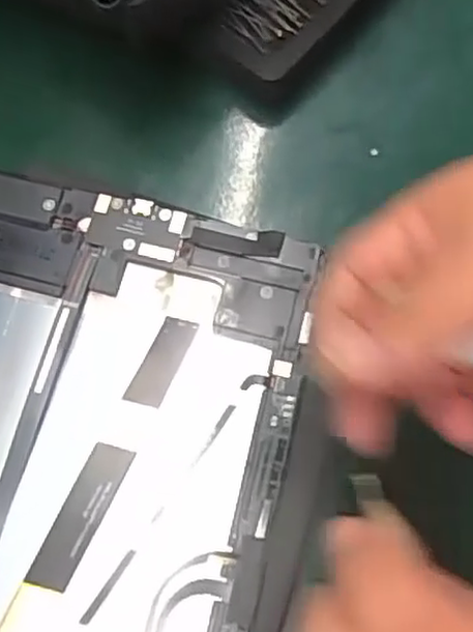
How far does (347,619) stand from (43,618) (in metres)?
0.11

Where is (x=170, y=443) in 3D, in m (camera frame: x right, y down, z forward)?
(-0.023, 0.042, 0.250)

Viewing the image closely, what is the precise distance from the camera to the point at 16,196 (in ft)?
0.89

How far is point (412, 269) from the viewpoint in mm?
193

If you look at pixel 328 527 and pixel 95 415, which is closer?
pixel 328 527

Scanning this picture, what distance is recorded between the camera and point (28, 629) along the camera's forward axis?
0.24 meters

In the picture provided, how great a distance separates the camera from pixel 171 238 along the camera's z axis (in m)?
0.27

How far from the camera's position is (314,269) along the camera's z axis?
262 millimetres

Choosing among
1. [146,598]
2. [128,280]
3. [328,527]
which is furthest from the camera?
[128,280]

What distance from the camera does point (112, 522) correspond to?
244mm

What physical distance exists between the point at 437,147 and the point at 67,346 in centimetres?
18.1

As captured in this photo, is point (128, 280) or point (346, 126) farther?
point (346, 126)

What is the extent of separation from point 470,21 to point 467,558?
0.775 ft

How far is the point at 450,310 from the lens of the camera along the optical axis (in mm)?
182

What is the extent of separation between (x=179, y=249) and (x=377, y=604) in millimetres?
140

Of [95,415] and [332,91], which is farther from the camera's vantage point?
[332,91]

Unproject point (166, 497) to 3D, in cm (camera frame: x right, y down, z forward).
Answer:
(-2.3, 5.9, 24.6)

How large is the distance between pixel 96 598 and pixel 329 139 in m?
0.20

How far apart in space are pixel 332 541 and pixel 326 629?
2.0 cm

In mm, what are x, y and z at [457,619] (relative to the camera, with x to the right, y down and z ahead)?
(49, 65, 167)

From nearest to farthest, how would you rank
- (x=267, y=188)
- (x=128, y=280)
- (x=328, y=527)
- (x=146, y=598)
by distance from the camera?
(x=328, y=527) < (x=146, y=598) < (x=128, y=280) < (x=267, y=188)

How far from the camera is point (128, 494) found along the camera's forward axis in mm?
246

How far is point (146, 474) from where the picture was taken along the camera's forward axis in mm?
247
